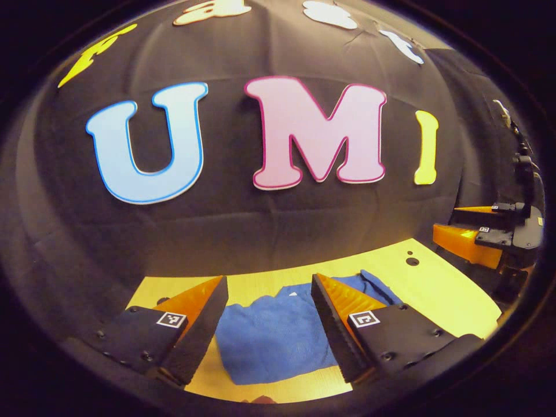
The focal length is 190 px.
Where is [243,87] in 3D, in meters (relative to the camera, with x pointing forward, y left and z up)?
(0.280, 0.062, 0.267)

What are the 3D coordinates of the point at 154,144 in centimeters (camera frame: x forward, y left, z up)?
(30.3, 25.6, 15.6)

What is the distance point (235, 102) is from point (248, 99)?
26 millimetres

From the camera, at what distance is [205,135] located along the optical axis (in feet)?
1.054

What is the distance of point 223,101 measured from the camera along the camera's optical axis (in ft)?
0.958

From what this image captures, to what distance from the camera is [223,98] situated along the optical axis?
0.288 meters

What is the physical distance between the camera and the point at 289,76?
276 mm

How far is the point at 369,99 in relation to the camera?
0.309 m

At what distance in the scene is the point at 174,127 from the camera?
292 millimetres

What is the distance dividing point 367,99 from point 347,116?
77 millimetres

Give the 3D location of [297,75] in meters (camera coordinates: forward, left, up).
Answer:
(0.276, -0.043, 0.300)

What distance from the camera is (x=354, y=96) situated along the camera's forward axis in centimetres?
30.5

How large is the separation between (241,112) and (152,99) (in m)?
0.200

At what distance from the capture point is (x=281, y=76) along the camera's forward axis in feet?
0.900

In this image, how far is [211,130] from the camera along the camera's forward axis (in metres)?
0.319
